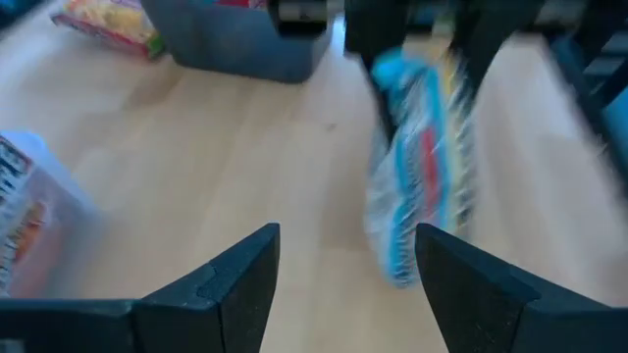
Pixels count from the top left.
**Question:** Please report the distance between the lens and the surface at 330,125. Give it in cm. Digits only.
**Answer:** 31.2

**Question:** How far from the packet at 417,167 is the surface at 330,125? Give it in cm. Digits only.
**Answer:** 17.9

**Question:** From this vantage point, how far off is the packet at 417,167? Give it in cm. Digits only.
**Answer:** 14.3

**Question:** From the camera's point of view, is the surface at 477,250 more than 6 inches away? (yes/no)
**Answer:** no

